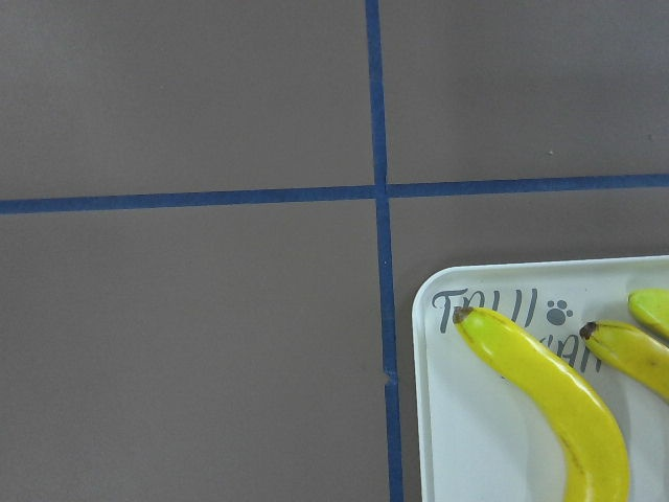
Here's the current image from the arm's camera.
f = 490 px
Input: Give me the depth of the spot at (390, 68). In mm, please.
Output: 357mm
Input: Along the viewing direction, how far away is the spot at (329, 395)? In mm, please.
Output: 352mm
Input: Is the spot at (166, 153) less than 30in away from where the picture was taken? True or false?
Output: True
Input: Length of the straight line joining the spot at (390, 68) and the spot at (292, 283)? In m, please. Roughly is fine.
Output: 0.17m
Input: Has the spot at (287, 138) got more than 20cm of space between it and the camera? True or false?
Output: True
